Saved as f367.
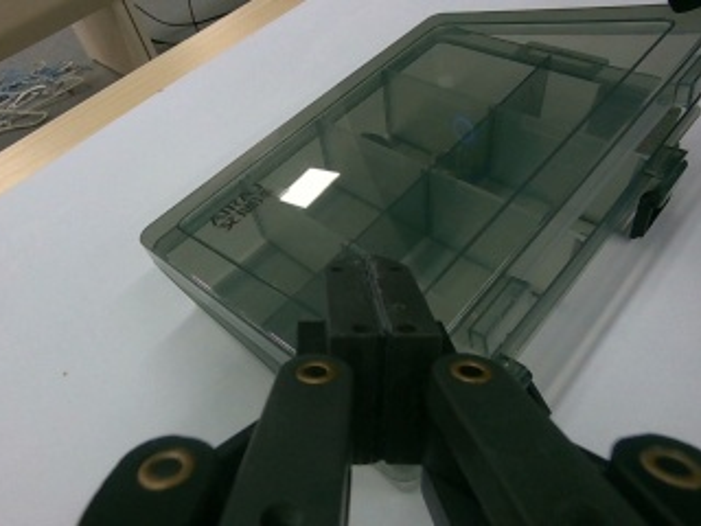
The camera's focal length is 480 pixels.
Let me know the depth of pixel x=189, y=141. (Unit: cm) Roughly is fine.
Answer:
30
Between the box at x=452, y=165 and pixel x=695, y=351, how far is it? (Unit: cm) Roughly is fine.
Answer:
11
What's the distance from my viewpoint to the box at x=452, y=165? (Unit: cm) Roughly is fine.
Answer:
20
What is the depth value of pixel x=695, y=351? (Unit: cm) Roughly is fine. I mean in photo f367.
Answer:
17
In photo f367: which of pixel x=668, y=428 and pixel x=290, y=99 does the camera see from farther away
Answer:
pixel x=290, y=99
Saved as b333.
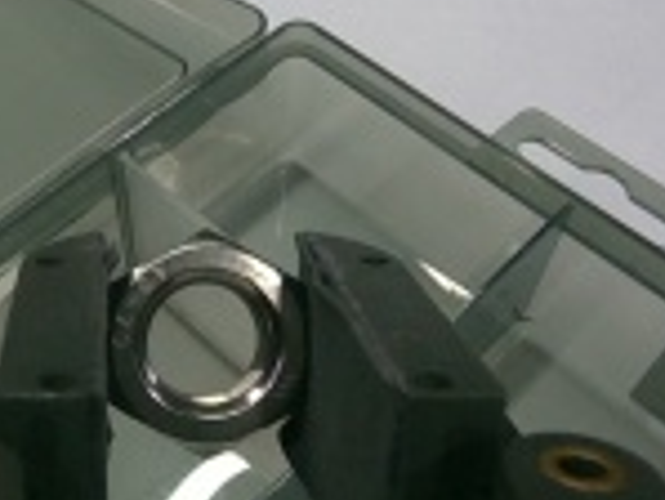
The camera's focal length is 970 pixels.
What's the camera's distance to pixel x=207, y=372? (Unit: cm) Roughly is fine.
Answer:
19
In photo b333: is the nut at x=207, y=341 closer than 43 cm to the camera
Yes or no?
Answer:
Yes.
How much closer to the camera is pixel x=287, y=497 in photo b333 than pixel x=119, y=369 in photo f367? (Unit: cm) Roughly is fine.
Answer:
5
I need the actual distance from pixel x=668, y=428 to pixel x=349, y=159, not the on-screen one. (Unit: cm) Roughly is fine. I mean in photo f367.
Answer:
16
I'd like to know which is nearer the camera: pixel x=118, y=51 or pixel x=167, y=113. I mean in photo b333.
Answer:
pixel x=167, y=113
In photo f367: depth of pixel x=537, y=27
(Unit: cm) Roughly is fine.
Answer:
23
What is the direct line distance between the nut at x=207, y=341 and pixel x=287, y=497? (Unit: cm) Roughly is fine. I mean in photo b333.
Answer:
5
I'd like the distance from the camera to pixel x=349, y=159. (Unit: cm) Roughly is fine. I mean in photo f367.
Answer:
22
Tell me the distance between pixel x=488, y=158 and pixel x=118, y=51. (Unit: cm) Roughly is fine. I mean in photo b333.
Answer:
10
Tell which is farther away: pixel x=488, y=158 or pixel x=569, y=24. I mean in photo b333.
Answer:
pixel x=569, y=24
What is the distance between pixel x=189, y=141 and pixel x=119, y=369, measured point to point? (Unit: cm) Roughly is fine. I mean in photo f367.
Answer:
16
